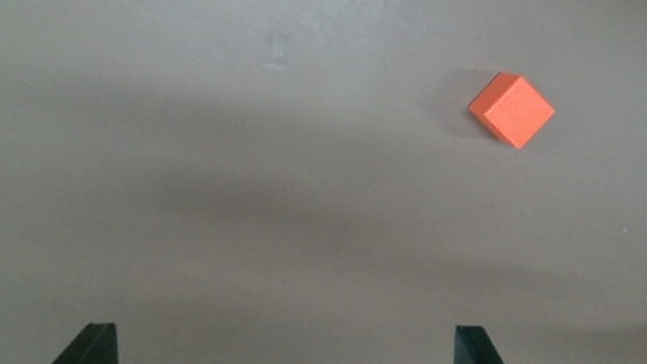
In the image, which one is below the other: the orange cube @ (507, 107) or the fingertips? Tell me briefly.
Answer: In the image, the fingertips are below the orange cube @ (507, 107).
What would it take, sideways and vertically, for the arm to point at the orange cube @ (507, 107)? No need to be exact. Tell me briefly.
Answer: 178 mm right and 44 mm up, roughly.
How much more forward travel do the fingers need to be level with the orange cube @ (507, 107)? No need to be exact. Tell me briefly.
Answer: 366 mm forward.
